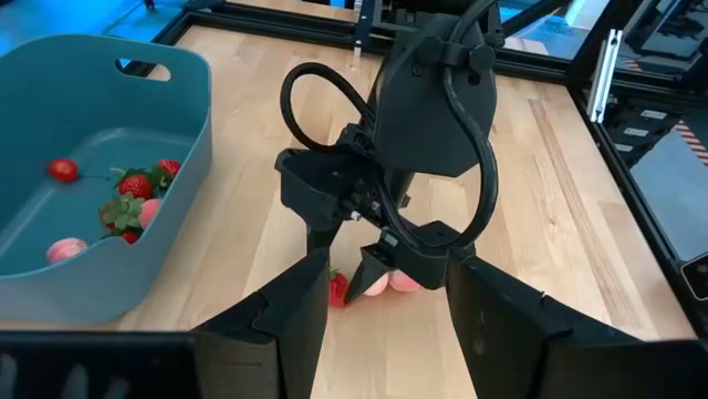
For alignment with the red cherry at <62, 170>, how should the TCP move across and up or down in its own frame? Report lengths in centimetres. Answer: 32.6 centimetres to the left, then 4.1 centimetres down
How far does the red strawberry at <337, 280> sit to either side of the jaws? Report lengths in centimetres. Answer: 2.9 centimetres to the left
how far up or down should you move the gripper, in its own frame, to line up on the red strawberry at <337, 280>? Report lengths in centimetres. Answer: 12.8 centimetres down
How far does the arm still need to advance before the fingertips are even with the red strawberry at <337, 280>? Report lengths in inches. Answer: 7.7 inches
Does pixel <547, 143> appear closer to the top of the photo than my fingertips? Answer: yes
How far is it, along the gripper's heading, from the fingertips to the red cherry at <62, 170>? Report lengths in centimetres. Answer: 27.0 centimetres
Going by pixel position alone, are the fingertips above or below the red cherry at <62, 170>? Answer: below
